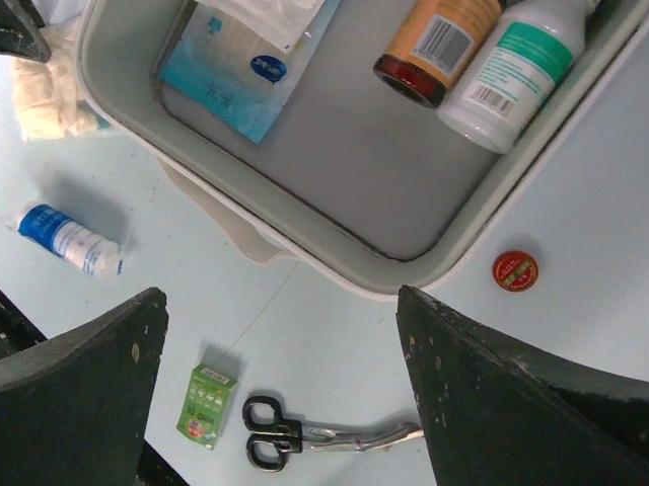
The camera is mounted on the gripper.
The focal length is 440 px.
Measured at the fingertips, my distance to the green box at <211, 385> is twenty-two centimetres.
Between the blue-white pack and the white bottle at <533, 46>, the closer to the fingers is the white bottle.
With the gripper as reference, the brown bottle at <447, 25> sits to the right.
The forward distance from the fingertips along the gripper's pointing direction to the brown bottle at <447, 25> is fifteen centimetres.
